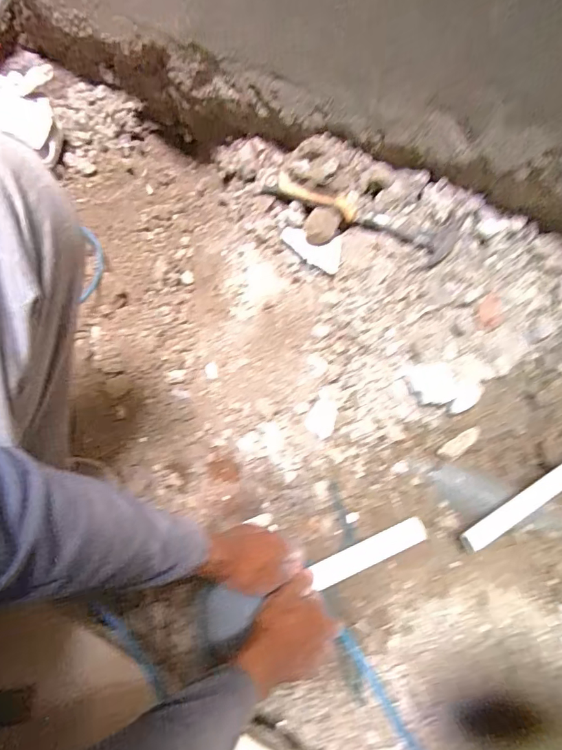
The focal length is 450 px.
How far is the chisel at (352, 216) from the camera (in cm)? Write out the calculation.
Opposite edges: (279, 189), (455, 245)
Real span ≈ 27.3 cm
Span in the image = sqrt((455 - 279)^2 + (245 - 189)^2) = 185 px
Depth = focal length * real span / span in the image = 450 * 27.3 / 185 = 66.4 cm
